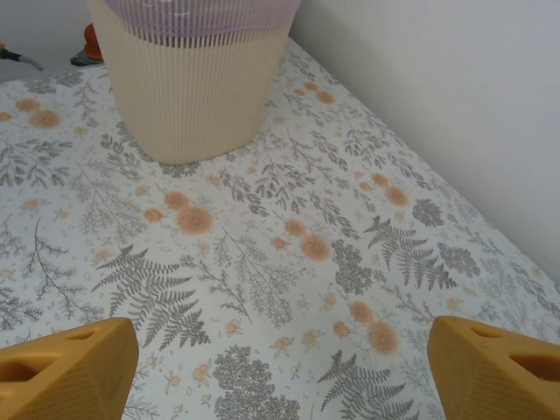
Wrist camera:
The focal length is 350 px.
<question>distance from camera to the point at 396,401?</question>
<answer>Close to 39.7 centimeters.</answer>
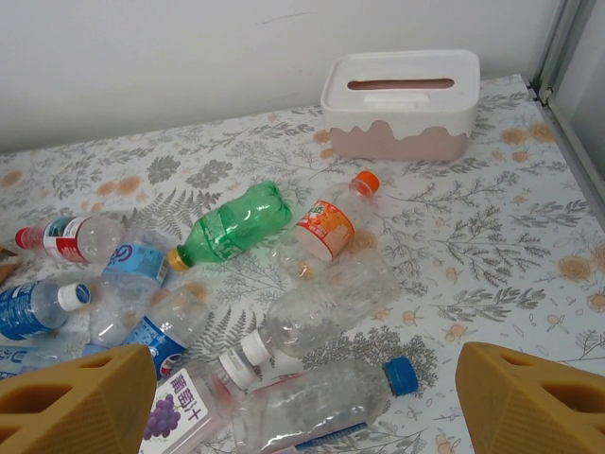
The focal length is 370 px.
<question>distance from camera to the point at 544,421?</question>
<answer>Close to 6.1 centimeters.</answer>
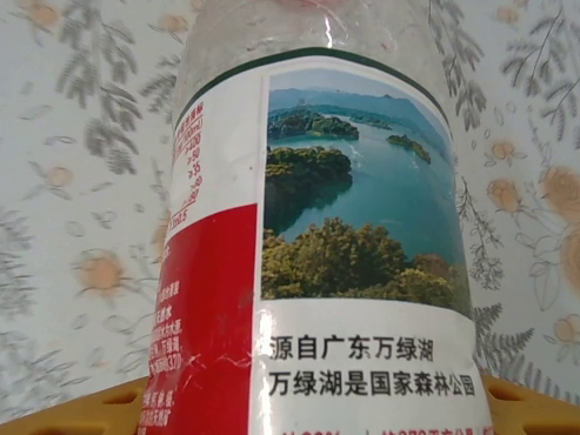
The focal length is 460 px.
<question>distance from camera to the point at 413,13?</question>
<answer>Close to 9.0 centimeters.</answer>
